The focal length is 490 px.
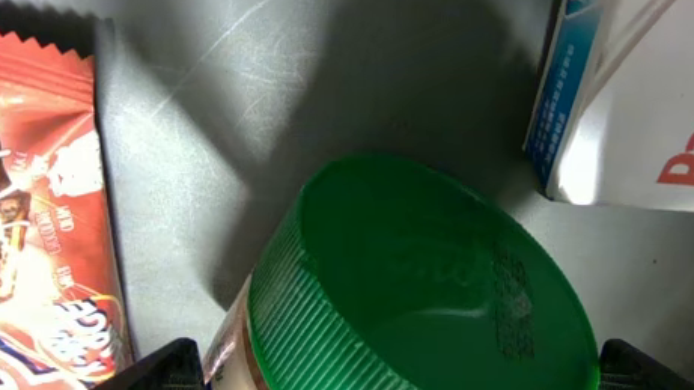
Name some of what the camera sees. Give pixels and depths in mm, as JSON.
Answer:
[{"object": "green-lidded jar", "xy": [413, 313], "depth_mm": 77}]

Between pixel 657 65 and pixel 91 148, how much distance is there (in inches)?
4.54

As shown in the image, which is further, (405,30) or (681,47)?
(405,30)

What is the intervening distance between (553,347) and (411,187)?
0.042 metres

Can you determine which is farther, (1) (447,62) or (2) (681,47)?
(1) (447,62)

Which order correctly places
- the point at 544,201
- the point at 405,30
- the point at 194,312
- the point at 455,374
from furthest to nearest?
1. the point at 194,312
2. the point at 544,201
3. the point at 405,30
4. the point at 455,374

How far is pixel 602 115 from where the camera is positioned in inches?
3.55

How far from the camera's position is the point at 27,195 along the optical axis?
109mm

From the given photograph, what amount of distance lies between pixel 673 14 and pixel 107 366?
0.158 m

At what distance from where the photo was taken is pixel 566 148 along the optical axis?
96mm

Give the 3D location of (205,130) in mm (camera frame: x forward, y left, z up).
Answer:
(116, 32, 15)

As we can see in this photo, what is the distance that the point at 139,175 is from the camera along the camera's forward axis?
0.124 meters

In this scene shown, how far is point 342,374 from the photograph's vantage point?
71 mm

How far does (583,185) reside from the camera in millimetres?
99

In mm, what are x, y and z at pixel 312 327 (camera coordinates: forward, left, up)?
(74, 5, -20)

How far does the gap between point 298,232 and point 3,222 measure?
7.1 centimetres

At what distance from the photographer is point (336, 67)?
4.20 inches

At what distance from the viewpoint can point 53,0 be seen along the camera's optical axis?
0.101 m
